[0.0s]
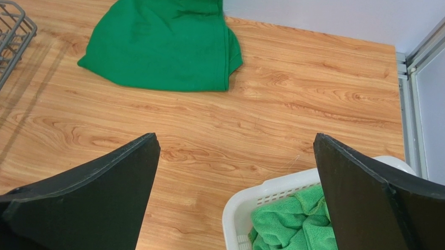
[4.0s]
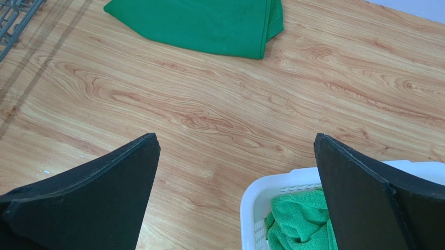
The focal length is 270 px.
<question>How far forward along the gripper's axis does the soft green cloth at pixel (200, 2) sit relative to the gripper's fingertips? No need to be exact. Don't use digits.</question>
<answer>three hundred sixty-seven millimetres</answer>
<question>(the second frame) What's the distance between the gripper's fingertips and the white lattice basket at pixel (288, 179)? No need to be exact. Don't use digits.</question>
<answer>one hundred eighty millimetres</answer>
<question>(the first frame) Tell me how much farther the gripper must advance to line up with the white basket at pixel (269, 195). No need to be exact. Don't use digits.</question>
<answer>fifty-five millimetres</answer>
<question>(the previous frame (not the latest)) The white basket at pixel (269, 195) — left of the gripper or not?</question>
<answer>no</answer>
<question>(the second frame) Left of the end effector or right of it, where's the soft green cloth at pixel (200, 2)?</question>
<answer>left</answer>
